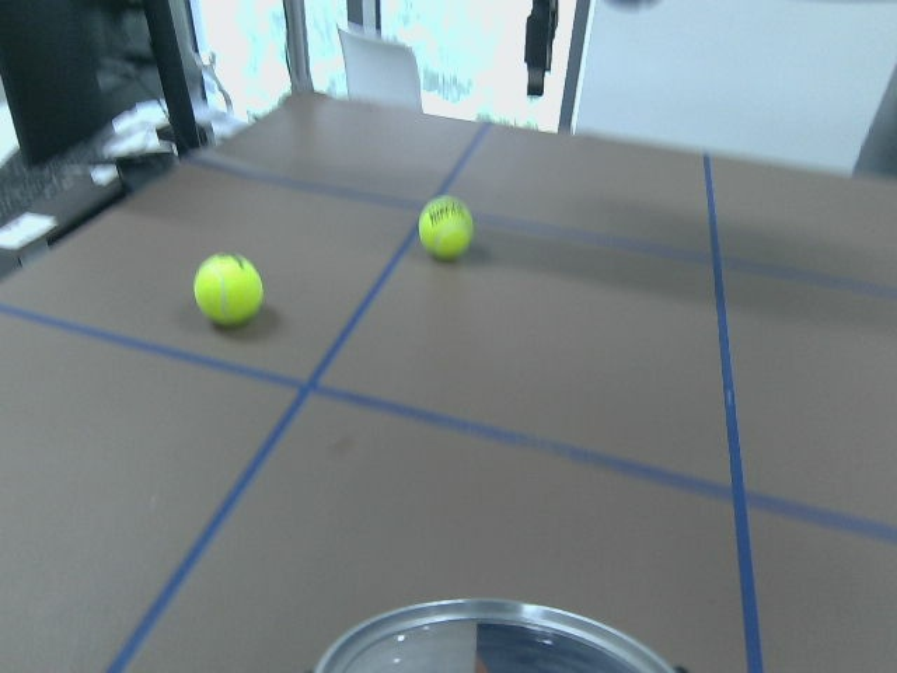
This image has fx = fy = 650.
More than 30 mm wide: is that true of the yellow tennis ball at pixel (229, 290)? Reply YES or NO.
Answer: YES
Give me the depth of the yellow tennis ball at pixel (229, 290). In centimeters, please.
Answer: ~62.4 cm
